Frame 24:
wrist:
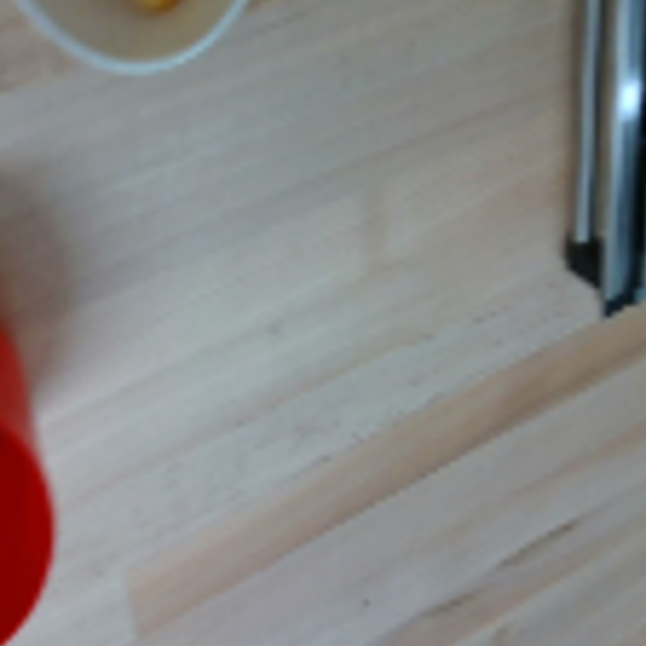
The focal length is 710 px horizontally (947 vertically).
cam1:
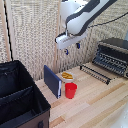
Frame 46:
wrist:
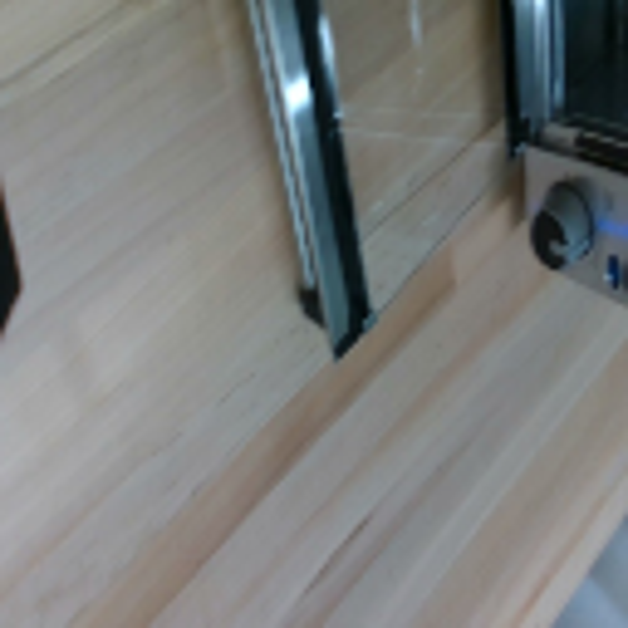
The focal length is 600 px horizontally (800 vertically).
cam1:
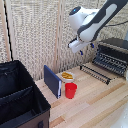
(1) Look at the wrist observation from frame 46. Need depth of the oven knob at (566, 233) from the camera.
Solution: 38.2 centimetres or so.
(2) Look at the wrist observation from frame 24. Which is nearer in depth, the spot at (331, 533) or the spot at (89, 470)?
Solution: The spot at (89, 470) is nearer the lens.
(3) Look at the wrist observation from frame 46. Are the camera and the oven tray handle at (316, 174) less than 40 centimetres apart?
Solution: yes
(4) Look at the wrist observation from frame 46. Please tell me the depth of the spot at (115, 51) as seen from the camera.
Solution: 27.0 centimetres.
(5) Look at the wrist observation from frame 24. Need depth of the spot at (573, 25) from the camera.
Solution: Estimated at 38.2 centimetres.
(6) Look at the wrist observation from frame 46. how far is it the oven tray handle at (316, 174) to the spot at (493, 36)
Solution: ~16.2 centimetres
